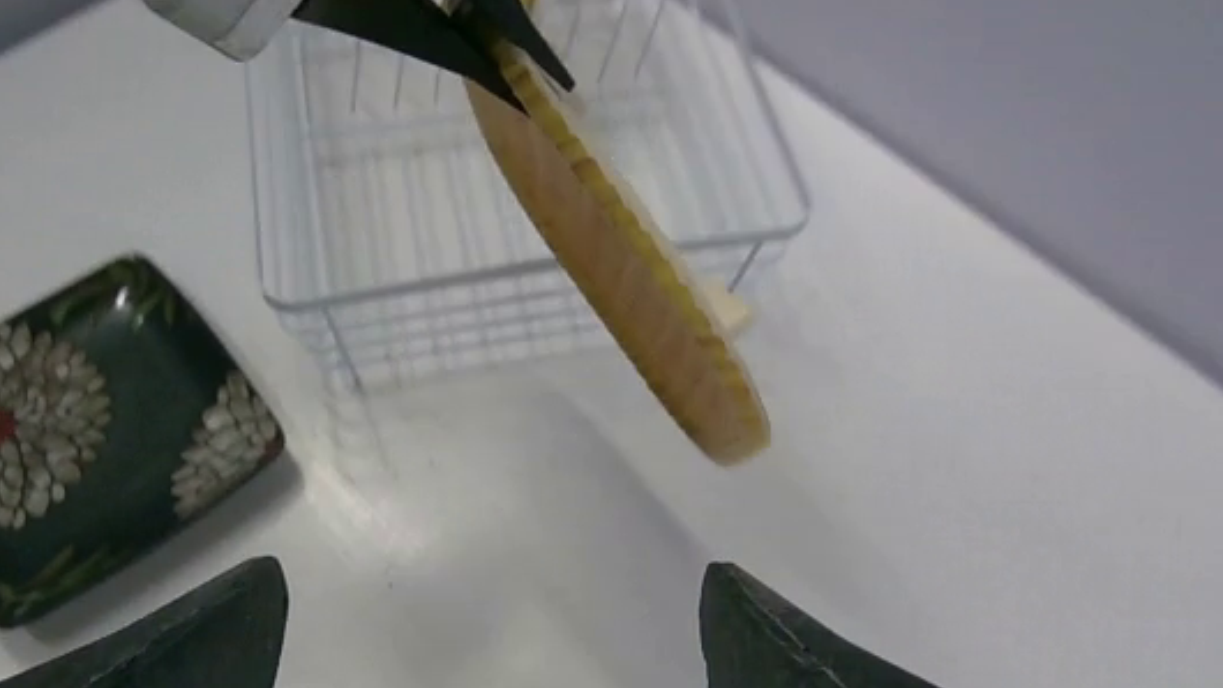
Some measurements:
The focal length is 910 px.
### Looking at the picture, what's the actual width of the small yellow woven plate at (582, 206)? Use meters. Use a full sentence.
The width of the small yellow woven plate at (582, 206) is 0.031 m.

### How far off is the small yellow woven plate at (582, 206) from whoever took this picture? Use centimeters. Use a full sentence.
The small yellow woven plate at (582, 206) lies at roughly 27.5 cm from the camera.

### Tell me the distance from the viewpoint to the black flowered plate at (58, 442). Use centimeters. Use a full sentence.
Relative to the camera, the black flowered plate at (58, 442) sits at a depth of 55.1 cm.

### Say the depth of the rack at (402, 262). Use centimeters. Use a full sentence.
From where the picture was taken, the rack at (402, 262) is about 61.7 cm away.

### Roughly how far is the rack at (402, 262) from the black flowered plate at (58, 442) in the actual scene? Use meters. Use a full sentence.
From the rack at (402, 262) to the black flowered plate at (58, 442) it is 0.246 m.

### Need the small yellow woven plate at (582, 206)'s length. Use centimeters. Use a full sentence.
From one end to the other, the small yellow woven plate at (582, 206) is roughly 13.1 cm.

